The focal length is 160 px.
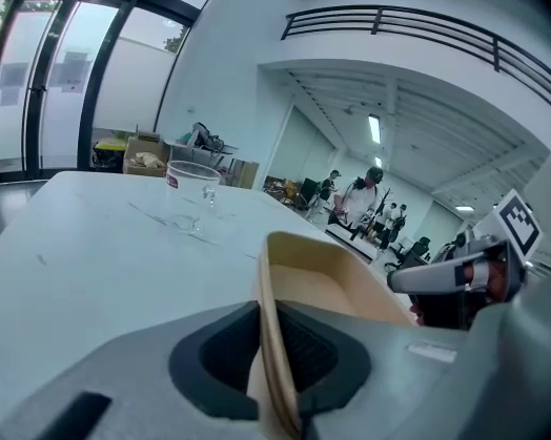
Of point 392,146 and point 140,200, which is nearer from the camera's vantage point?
point 140,200

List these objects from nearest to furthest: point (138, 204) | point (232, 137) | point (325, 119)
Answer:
point (138, 204), point (232, 137), point (325, 119)

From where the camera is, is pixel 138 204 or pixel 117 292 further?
pixel 138 204

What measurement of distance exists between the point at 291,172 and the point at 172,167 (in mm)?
4499

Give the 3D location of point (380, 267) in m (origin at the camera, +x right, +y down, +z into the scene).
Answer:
(2.686, 1.172, 3.635)

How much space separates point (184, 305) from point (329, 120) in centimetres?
519.8

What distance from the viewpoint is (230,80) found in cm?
196.6

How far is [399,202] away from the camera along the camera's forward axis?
4671 mm

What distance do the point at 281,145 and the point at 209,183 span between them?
3824mm

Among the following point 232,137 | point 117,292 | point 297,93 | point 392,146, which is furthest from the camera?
point 392,146

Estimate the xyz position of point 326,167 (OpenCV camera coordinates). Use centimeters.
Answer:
(185.0, -189.1, 554.2)

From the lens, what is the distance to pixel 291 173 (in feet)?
14.690

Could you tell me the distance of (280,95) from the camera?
2758mm

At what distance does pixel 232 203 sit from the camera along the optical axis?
0.422 meters

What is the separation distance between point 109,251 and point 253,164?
10.366 feet

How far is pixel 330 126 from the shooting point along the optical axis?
4447mm

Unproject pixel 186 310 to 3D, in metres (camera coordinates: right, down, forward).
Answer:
(-0.082, 0.086, 0.122)

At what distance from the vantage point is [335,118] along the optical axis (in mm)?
3771

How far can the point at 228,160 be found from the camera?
2451 millimetres

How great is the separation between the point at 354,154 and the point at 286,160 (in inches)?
107.55

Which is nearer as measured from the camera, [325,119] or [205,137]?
[205,137]

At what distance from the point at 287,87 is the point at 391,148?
3.111 metres

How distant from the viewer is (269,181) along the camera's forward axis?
12.779ft
